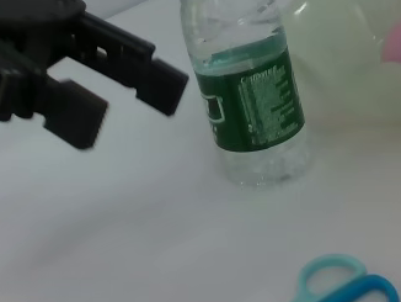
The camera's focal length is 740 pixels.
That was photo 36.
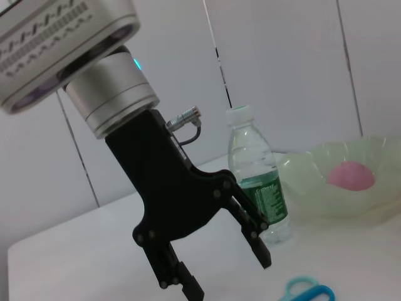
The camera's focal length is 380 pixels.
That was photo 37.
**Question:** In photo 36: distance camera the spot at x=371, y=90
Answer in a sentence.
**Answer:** The camera sees the spot at x=371, y=90 at a depth of 0.474 m.

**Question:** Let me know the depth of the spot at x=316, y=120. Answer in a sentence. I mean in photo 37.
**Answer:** The spot at x=316, y=120 lies at roughly 0.756 m from the camera.

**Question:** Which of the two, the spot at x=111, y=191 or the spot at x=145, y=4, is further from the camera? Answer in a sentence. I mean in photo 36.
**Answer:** Ranking the spot at x=111, y=191 and the spot at x=145, y=4 by depth, the farther comes out as the spot at x=145, y=4.

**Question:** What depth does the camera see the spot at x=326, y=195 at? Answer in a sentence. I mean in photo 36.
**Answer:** Judging by eye, the spot at x=326, y=195 is 0.451 m from the camera.

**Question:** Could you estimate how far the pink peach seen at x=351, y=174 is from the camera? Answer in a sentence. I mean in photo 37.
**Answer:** The pink peach seen at x=351, y=174 sits 0.527 m from the camera.

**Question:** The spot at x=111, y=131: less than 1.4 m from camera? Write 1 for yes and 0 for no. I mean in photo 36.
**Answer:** 1

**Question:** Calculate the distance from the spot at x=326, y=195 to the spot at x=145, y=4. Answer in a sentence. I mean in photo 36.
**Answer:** The real-world distance between the spot at x=326, y=195 and the spot at x=145, y=4 is approximately 0.549 m.

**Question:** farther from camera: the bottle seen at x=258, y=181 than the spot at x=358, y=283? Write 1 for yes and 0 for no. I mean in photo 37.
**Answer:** 1

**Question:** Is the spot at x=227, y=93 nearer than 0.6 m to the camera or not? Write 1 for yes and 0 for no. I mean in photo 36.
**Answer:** 1

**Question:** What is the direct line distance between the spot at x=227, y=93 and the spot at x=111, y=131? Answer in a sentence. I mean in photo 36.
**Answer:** A string stretched from the spot at x=227, y=93 to the spot at x=111, y=131 would measure 0.196 m.

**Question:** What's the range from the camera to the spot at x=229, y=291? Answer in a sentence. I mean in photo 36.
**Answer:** The distance from the camera to the spot at x=229, y=291 comes out to 0.395 m.

